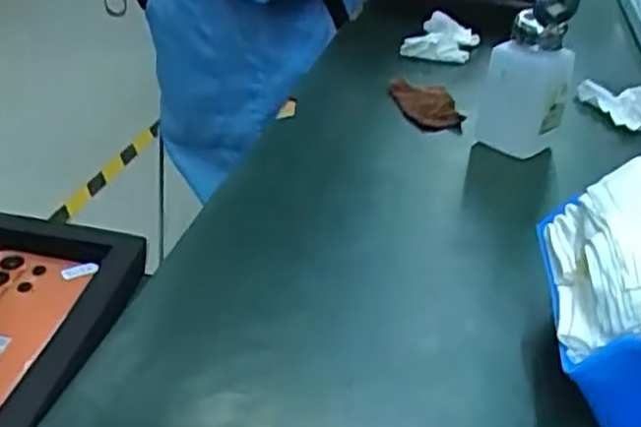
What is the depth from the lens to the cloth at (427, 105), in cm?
63.8
